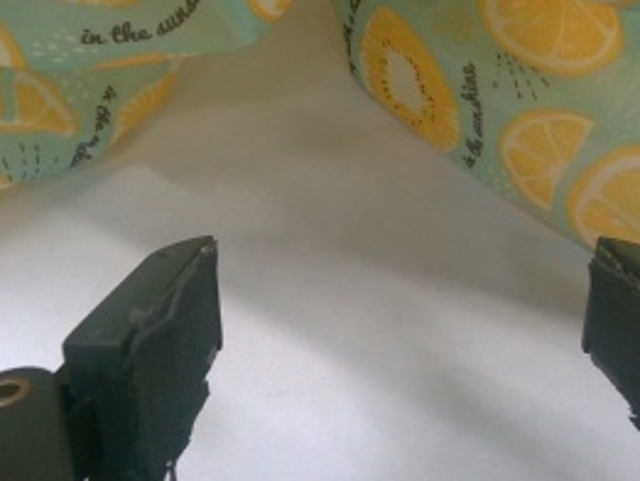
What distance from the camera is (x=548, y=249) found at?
0.156 meters

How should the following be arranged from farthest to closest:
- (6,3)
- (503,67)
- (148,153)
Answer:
(148,153), (503,67), (6,3)

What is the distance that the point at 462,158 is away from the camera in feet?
0.527

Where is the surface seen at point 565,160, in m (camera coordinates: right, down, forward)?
(0.062, -0.020, 0.131)

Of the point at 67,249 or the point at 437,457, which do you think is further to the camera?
the point at 67,249

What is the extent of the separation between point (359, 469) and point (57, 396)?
0.286 ft

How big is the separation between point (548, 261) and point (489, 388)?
0.043 metres

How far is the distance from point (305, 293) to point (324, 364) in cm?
2.2

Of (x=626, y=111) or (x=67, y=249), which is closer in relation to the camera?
(x=626, y=111)

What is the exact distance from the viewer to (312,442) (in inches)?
5.34

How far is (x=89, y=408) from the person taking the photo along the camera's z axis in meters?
0.067

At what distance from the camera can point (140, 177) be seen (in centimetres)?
17.9

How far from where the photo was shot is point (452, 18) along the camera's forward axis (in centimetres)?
13.3

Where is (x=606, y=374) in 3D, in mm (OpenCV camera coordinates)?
(50, 23, 88)

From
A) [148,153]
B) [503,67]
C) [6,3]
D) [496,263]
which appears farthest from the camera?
[148,153]

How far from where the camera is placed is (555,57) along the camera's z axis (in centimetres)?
11.8

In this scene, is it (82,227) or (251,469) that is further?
(82,227)

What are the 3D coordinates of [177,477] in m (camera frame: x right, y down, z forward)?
(-0.035, 0.058, 0.133)

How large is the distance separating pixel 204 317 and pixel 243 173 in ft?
0.305

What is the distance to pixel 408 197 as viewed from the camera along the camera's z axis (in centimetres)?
16.9

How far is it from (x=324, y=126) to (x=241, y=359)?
0.084 meters

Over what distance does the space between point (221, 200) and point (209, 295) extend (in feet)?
0.274

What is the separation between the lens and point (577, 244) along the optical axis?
0.156 m
